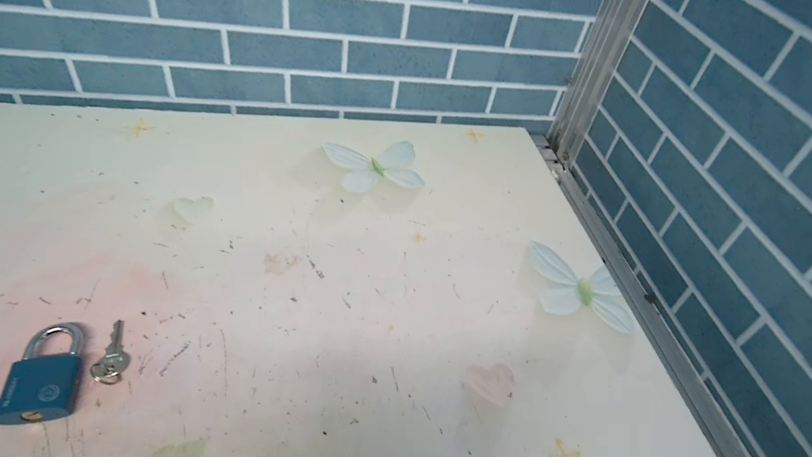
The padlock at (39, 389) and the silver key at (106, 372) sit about 3.6 centimeters from each other.
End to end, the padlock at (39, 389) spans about 6.7 centimeters.
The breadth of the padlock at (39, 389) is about 4.2 centimeters.
